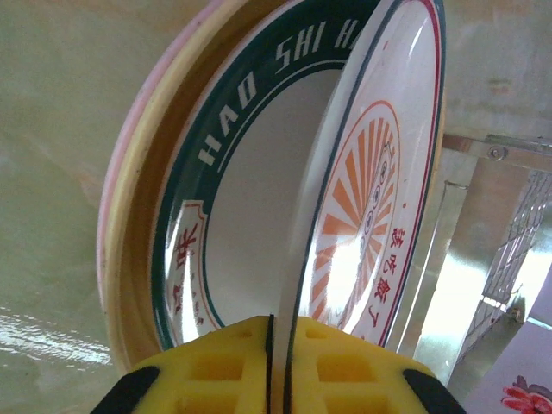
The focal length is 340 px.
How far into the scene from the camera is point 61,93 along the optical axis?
9.6 cm

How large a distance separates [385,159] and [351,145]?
43 mm

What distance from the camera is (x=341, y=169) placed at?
0.387 feet

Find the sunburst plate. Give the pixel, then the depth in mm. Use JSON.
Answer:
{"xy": [371, 216], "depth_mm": 162}

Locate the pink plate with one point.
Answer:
[108,198]

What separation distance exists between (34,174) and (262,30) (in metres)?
0.078

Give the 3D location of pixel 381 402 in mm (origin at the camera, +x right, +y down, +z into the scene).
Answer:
(18, 33, 56)

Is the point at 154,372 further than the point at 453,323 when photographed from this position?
No

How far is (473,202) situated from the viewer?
231mm

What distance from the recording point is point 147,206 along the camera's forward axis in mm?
83

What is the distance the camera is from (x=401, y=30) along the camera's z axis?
0.118m

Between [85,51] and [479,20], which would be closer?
[85,51]

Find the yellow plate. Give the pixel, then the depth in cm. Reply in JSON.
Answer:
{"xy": [133, 241], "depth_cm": 8.3}

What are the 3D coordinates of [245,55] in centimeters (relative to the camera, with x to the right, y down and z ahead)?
(-0.8, -4.1, 9.1)

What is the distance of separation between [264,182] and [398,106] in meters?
0.069

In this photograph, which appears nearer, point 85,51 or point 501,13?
point 85,51

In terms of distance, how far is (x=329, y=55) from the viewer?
128 millimetres

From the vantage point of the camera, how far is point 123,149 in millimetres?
77

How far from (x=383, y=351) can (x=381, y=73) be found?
0.094 metres

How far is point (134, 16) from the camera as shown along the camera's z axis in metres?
0.101
